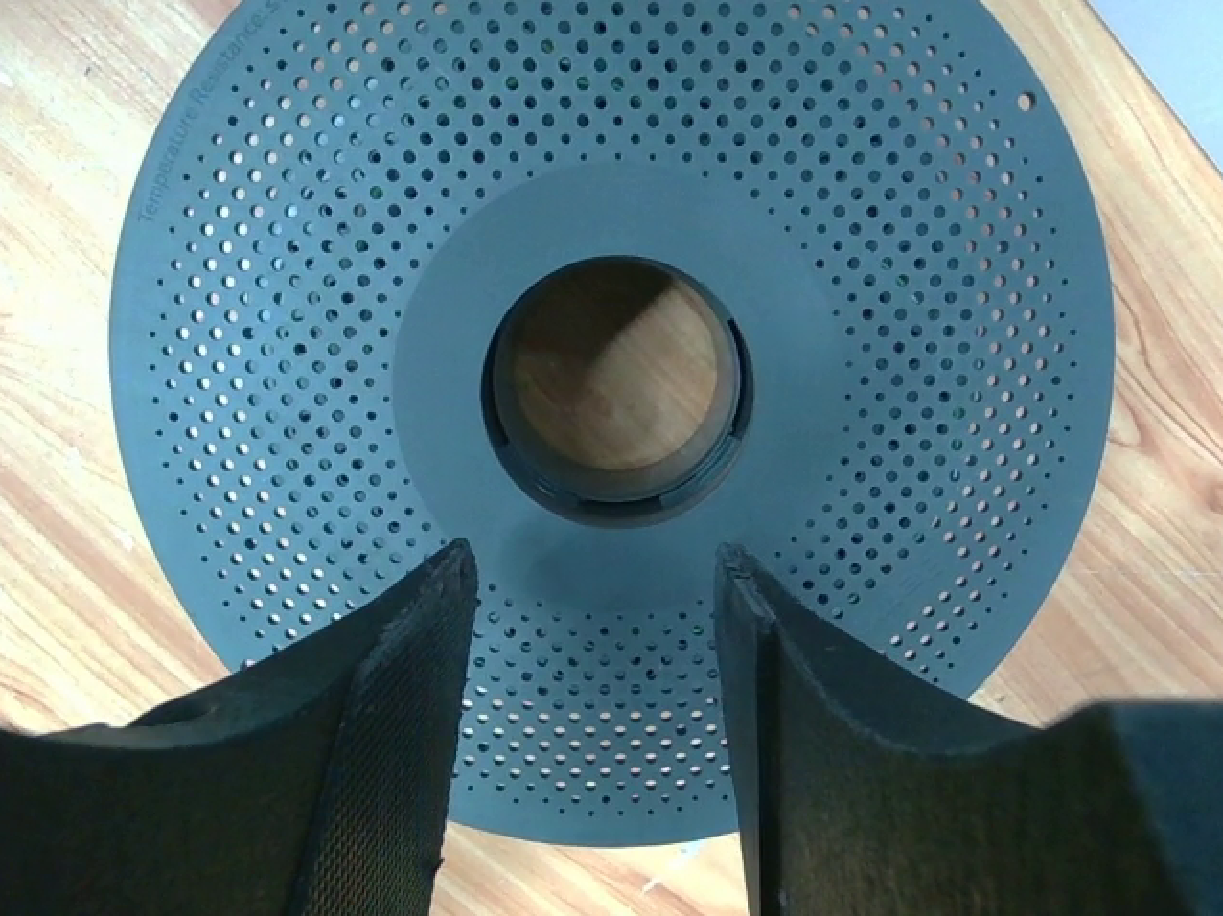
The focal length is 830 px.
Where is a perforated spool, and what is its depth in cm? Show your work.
Position in the image: (415, 152)
Edge pixels: (117, 421), (1105, 421)
Size in pixels = 1105 - 117 = 988 px
Real size: about 19.8 cm
Depth = focal length * real size / size in pixels = 830 * 19.8 / 988 = 16.6 cm
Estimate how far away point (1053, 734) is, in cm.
3.8
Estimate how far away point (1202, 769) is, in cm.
3.2
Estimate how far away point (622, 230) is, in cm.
15.8
